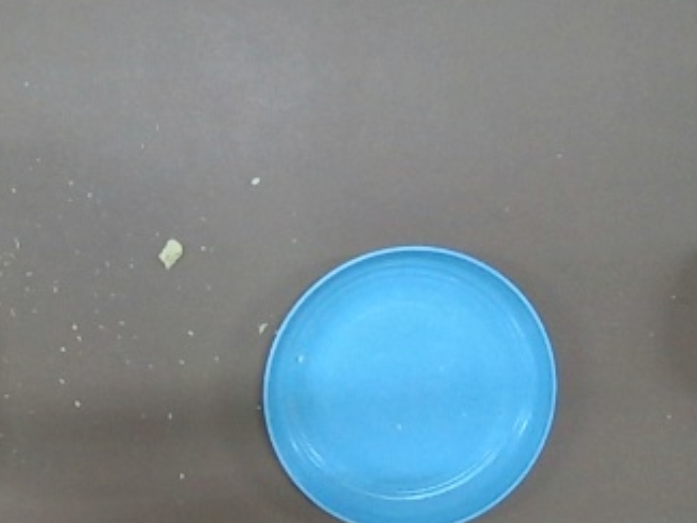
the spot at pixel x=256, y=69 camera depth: 56 centimetres
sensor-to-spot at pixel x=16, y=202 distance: 55 centimetres
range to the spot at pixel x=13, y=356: 55 centimetres
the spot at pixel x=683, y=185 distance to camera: 61 centimetres
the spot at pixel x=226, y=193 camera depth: 56 centimetres
